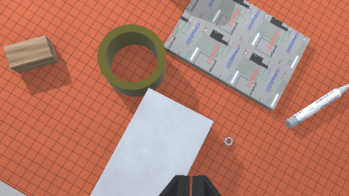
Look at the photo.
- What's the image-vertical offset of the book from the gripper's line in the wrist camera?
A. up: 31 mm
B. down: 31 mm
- A
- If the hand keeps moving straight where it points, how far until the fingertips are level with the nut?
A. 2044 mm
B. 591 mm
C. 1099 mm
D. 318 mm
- D
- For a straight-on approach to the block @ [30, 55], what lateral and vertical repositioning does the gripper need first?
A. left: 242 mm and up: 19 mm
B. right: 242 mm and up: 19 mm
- A
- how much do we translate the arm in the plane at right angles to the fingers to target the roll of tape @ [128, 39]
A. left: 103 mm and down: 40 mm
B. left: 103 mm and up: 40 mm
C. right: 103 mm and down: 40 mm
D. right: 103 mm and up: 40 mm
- B
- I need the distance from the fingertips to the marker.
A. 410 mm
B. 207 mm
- A
